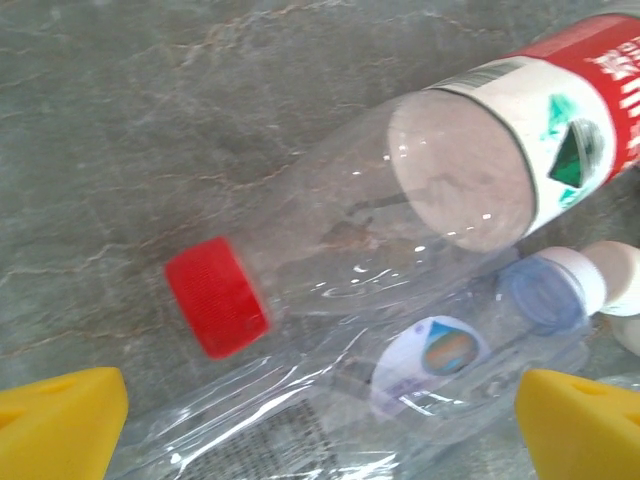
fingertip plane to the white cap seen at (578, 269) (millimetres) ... 64
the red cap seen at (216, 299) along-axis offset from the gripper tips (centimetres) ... 1.2
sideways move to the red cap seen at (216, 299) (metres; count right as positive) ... -0.026
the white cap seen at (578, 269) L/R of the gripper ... right
